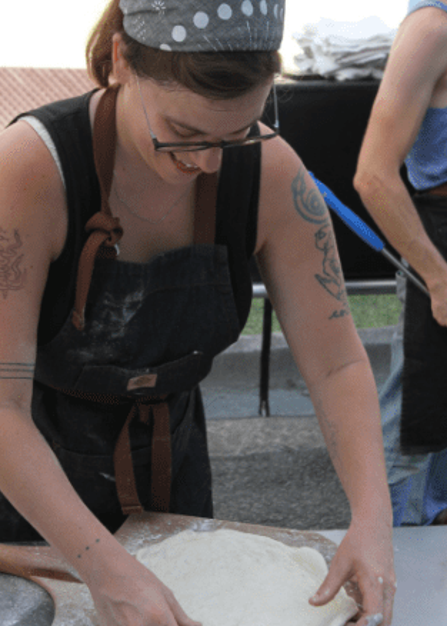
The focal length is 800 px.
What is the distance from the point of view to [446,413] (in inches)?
102

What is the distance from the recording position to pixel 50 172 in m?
1.31

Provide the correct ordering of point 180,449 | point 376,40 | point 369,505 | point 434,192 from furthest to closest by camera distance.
1. point 376,40
2. point 434,192
3. point 180,449
4. point 369,505

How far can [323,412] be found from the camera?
5.06 feet

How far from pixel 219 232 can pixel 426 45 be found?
115 centimetres

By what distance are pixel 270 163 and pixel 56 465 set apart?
26.5 inches

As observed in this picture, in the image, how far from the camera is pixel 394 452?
8.76 feet

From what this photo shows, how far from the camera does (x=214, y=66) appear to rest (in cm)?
116

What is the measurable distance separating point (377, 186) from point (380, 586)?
1499mm

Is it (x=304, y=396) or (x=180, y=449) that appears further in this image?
(x=304, y=396)

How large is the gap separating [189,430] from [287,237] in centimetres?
48

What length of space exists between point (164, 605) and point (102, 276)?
1.91 feet

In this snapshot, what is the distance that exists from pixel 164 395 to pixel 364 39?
2.92 metres

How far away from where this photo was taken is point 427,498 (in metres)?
2.86

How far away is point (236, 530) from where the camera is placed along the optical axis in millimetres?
1487

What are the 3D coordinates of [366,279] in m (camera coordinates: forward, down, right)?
(4.22, -0.17, 0.74)

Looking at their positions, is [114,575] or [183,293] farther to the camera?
[183,293]

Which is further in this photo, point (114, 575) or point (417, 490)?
point (417, 490)

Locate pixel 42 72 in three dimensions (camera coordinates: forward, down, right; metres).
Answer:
(7.83, -2.34, -1.77)

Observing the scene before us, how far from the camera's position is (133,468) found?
5.05 ft

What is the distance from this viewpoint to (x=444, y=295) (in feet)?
7.98

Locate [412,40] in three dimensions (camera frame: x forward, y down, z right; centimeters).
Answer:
(232, -76, 53)

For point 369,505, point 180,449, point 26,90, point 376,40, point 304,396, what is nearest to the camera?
point 369,505
